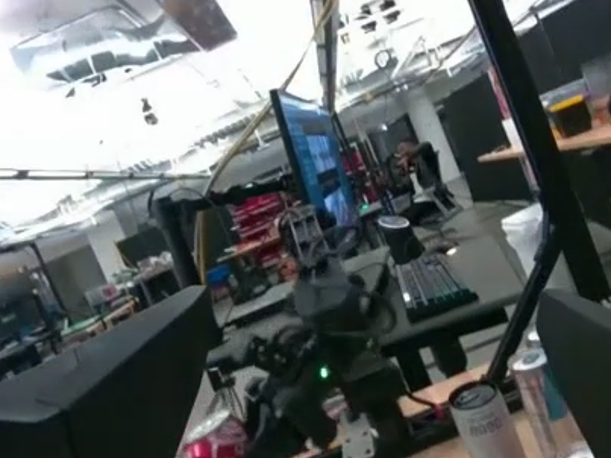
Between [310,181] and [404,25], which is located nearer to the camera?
[310,181]

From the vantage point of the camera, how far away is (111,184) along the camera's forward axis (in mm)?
5032

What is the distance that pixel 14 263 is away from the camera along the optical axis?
483.1cm

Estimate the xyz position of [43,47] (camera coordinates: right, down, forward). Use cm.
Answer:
(-183.1, -127.0, 349.8)

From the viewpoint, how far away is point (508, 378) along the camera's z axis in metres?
0.765

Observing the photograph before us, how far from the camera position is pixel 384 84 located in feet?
14.807

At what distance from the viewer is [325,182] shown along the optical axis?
1.163 metres

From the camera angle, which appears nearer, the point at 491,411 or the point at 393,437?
the point at 491,411

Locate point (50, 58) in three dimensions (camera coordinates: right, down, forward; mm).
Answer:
(-1858, -1249, 3656)

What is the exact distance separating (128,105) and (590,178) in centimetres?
409.6

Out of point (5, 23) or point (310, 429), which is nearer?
point (310, 429)

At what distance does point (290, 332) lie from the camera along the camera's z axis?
0.527 meters

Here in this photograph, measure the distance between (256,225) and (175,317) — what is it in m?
4.677

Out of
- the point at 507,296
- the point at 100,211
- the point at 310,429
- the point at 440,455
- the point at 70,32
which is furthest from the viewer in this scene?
the point at 100,211

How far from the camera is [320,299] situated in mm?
503

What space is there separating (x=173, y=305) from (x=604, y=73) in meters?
2.999

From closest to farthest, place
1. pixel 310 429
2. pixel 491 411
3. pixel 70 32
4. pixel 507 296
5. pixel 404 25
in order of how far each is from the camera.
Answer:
1. pixel 310 429
2. pixel 491 411
3. pixel 507 296
4. pixel 70 32
5. pixel 404 25

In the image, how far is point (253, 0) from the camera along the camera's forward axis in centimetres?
346.7

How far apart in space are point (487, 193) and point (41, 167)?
417.3cm

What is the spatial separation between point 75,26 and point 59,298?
267.7 cm

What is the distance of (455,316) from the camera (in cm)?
100.9

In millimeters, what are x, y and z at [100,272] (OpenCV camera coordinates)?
(-2066, 436, 5088)

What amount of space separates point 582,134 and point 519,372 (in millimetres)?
2379
